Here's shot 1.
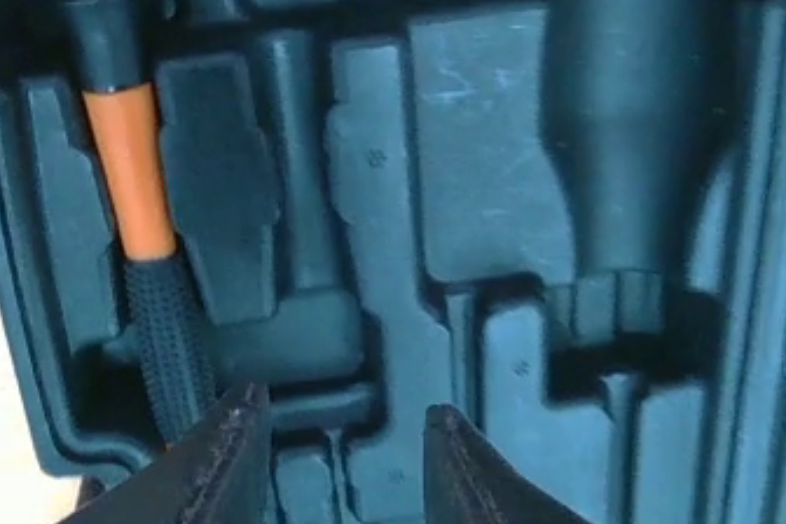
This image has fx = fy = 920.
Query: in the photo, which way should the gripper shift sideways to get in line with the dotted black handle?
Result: left
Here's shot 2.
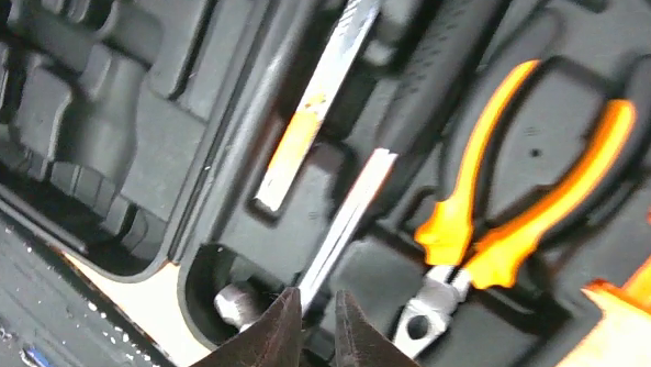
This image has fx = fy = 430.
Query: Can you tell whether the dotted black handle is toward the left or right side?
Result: right
